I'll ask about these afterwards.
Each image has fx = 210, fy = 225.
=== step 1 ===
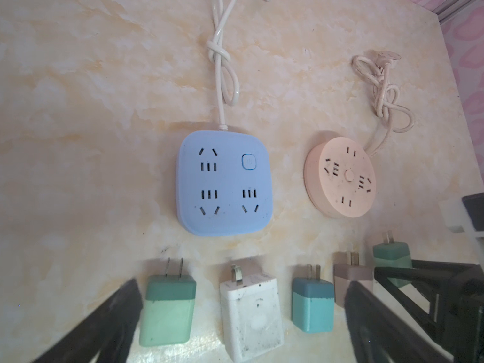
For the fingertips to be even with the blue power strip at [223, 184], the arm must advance 12.2 cm.
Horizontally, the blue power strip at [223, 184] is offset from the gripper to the left.
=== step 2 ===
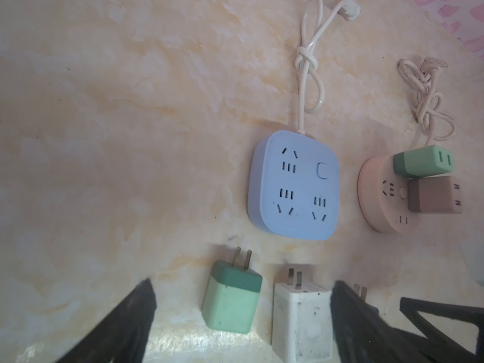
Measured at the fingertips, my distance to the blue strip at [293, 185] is 13.4 cm.
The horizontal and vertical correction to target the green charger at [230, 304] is 0.7 cm to the left and 8.2 cm down.
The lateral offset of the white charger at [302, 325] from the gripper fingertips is 5.8 cm to the right.
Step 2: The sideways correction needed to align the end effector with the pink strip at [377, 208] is 17.4 cm to the right.
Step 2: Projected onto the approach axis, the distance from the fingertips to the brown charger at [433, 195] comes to 15.6 cm.
